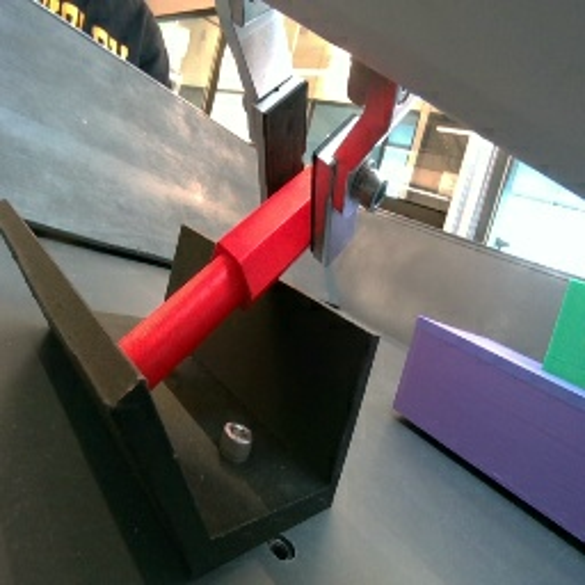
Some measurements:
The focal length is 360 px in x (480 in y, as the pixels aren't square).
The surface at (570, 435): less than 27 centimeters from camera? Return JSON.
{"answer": true}
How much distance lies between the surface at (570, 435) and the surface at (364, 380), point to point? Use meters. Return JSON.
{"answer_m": 0.132}
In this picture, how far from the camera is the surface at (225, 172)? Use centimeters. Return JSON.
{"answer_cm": 48.6}
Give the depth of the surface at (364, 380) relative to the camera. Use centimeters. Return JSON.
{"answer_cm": 11.8}
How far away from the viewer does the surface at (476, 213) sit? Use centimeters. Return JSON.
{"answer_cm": 59.0}
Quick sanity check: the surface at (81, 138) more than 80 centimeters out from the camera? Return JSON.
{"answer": false}
